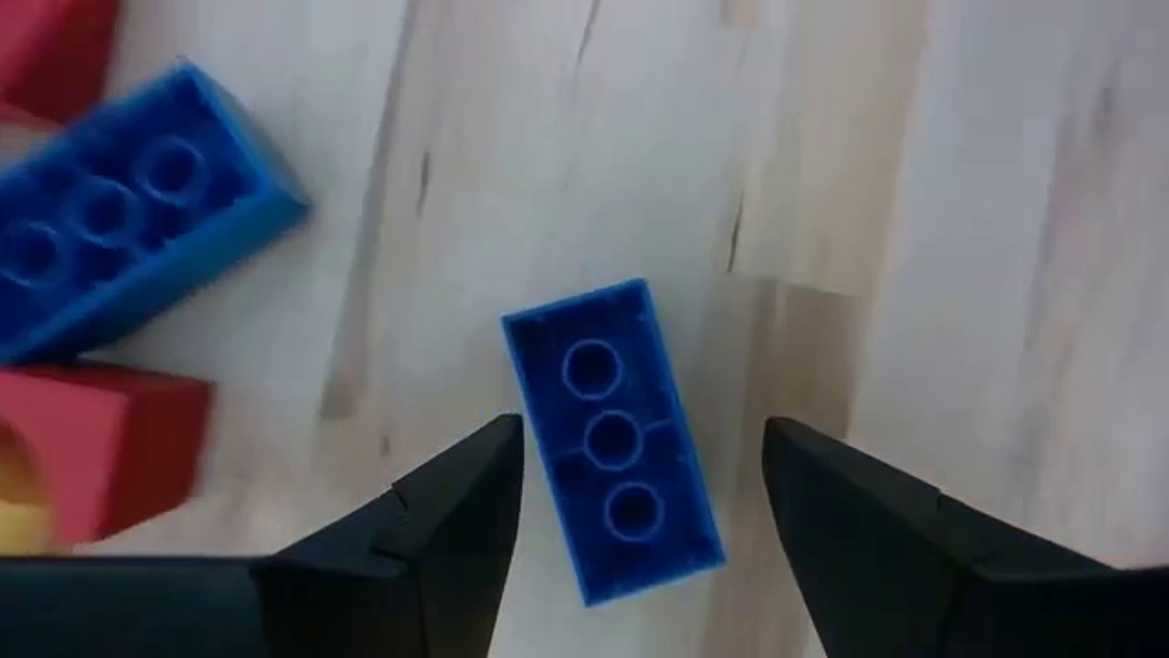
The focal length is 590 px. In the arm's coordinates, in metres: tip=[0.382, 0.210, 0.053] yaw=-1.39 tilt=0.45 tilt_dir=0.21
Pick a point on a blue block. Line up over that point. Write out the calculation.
Blue block: pixel (587, 348)
Going straight down, the gripper lands at: (638, 431)
Gap right in the picture ≈ -0.011 m
Gap up in the picture ≈ 0.018 m
Picture right, in the arm's axes = (cos(yaw), sin(yaw)) = (cos(-1.39), sin(-1.39)) = (0.180, -0.984)
Picture up, in the arm's axes = (-sin(yaw), cos(yaw)) = (0.984, 0.180)
Move = gap right · picture right + gap up · picture up = -0.011 · (0.180, -0.984) + 0.018 · (0.984, 0.180) = (0.016, 0.014) m
New position = tip + move = (0.382, 0.210) + (0.016, 0.014) = (0.398, 0.224) m
Length of the move = √(0.016² + 0.014²) = 0.021 m
Lined up to begin with (within 0.02 m)? 0.021 ≥ 0.02, so no
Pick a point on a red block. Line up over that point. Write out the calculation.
Red block: pixel (106, 421)
Going straight down, the gripper lands at: (638, 431)
Gap right in the picture ≈ -0.104 m
Gap up in the picture ≈ 0.003 m
Picture right, in the arm's axes = (cos(yaw), sin(yaw)) = (cos(-1.39), sin(-1.39)) = (0.180, -0.984)
Picture up, in the arm's axes = (-sin(yaw), cos(yaw)) = (0.984, 0.180)
Move = gap right · picture right + gap up · picture up = -0.104 · (0.180, -0.984) + 0.003 · (0.984, 0.180) = (-0.016, 0.103) m
New position = tip + move = (0.382, 0.210) + (-0.016, 0.103) = (0.366, 0.313) m
Length of the move = √((-0.016)² + 0.103²) = 0.104 m
Lined up to begin with (within 0.02 m)? 0.104 ≥ 0.02, so no
